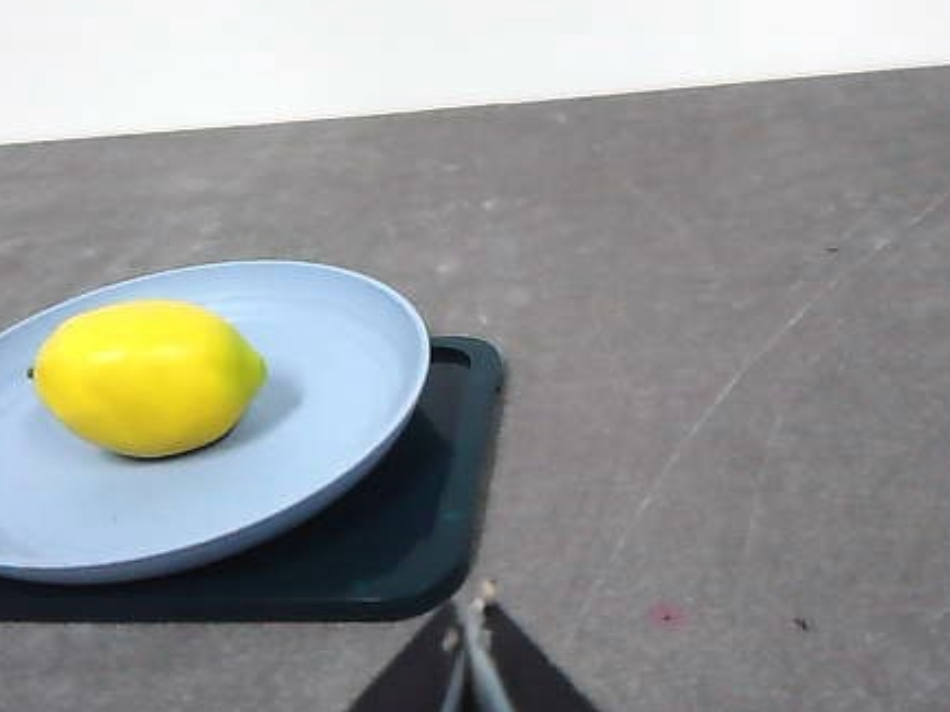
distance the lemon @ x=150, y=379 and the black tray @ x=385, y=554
10.4 cm
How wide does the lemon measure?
5.5 cm
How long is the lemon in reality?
7.9 cm
